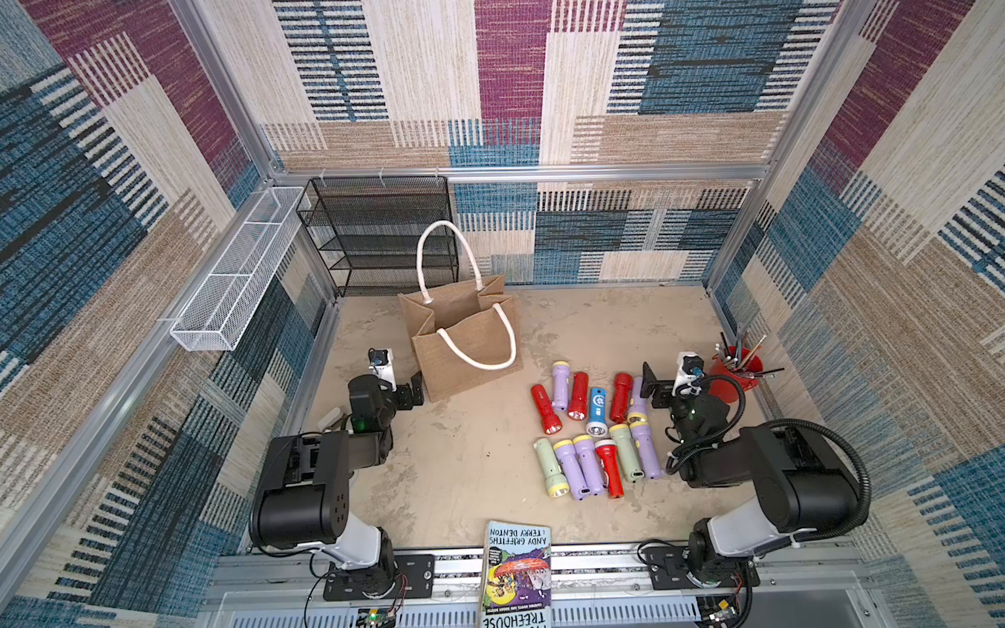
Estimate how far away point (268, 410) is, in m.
0.941
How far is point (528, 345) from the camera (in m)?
1.095
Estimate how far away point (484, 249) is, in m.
1.170
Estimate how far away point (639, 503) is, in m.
0.834
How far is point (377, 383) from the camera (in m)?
0.750
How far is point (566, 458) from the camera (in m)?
0.865
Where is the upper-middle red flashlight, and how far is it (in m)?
(577, 411), 0.944 m
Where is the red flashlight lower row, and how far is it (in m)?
(606, 449), 0.871 m
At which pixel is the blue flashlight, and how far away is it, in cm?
(597, 427), 91.0 cm
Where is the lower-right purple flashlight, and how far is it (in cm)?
(584, 446), 87.9 cm
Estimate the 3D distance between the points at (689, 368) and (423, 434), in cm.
60.1
